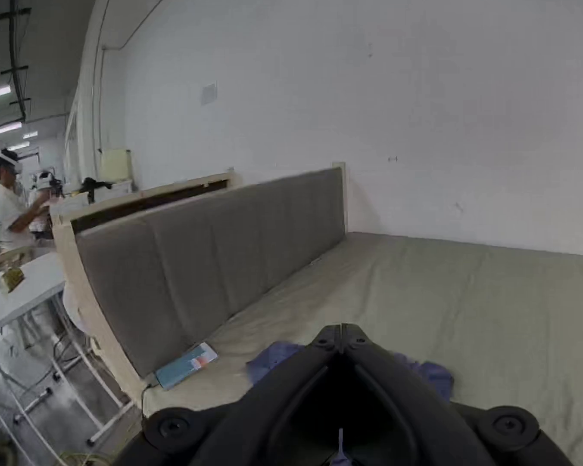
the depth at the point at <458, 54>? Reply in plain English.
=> It's roughly 0.697 m from the lens.
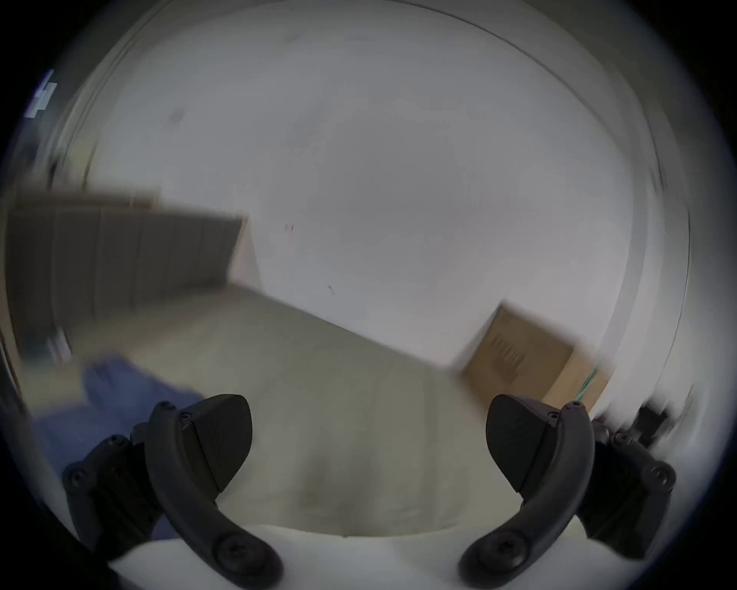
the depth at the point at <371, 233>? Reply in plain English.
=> It's roughly 1.048 m from the lens.
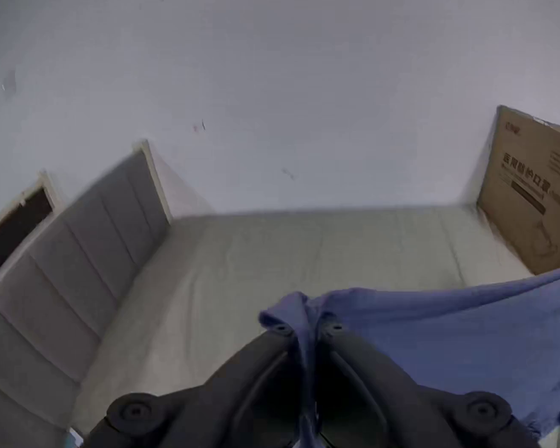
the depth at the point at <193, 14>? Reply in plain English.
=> It's roughly 0.609 m from the lens.
